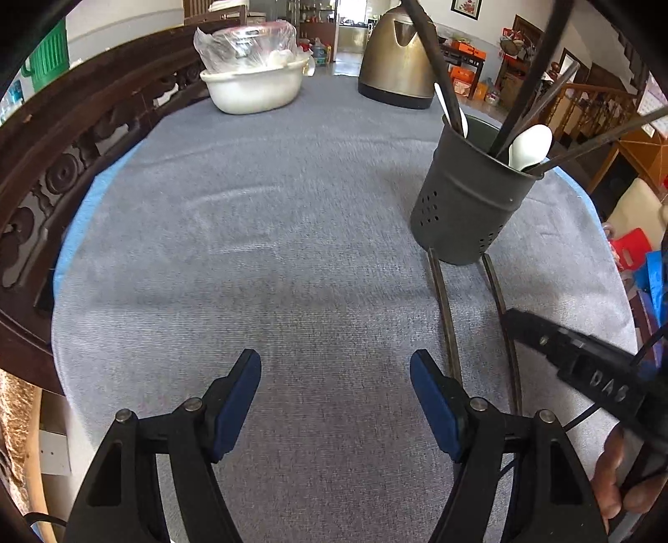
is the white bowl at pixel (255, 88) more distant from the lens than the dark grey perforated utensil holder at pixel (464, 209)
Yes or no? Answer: yes
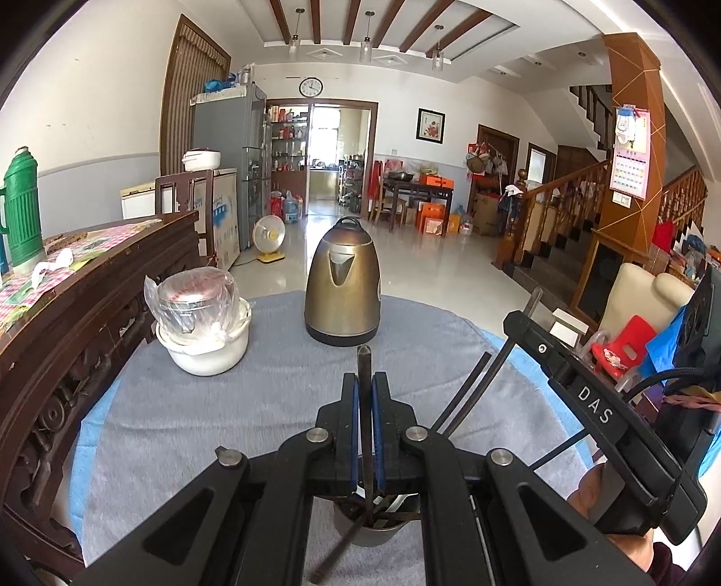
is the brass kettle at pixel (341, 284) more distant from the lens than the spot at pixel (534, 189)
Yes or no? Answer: no
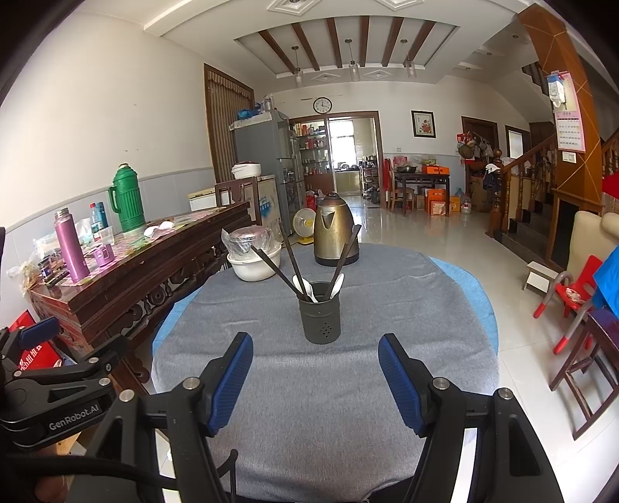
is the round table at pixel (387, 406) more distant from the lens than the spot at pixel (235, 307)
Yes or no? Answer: no
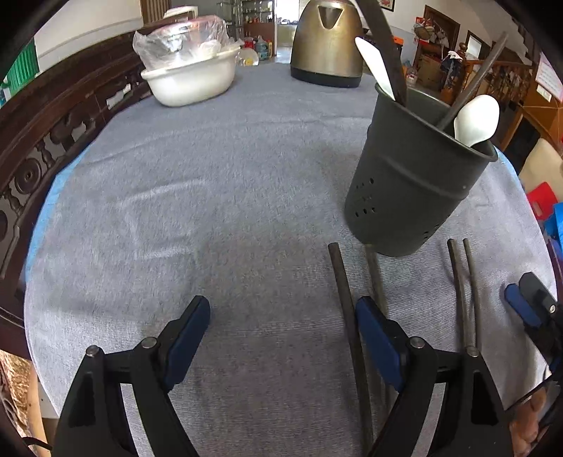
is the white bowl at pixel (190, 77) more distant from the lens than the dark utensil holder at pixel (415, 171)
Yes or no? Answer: yes
